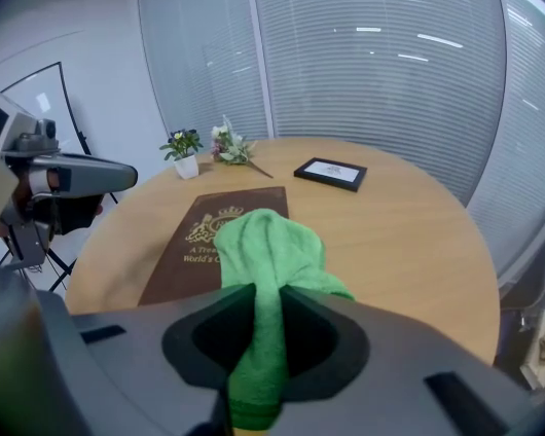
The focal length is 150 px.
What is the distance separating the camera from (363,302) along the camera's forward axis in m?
0.14

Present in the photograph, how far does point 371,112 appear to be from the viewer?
0.49 metres

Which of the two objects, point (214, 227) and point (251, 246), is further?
point (214, 227)

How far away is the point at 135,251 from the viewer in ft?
0.75

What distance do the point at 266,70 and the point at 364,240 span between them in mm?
817

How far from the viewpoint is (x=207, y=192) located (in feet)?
1.16

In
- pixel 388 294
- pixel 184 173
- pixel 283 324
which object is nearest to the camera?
pixel 283 324

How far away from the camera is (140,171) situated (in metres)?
1.12

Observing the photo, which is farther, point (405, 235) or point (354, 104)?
point (354, 104)

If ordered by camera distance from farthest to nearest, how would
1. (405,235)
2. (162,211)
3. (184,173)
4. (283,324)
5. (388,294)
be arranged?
(184,173) > (162,211) > (405,235) > (388,294) > (283,324)

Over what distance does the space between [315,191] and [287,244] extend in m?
0.21

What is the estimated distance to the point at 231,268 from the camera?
0.12m

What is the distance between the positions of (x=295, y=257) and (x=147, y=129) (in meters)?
1.65

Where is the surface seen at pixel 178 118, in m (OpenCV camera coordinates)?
(-0.744, -0.771, 0.971)

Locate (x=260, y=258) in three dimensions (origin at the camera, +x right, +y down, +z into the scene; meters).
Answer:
(-0.009, 0.030, 0.113)

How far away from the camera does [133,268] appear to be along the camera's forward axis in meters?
0.20

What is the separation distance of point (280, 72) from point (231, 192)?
0.69m

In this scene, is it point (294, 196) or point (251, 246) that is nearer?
point (251, 246)

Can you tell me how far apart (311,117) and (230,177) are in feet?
1.67

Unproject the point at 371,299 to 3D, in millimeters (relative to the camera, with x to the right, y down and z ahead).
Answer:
(104, 88, 138)

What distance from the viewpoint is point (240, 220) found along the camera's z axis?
129 millimetres

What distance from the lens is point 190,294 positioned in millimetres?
125

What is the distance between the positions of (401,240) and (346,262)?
9.7 centimetres
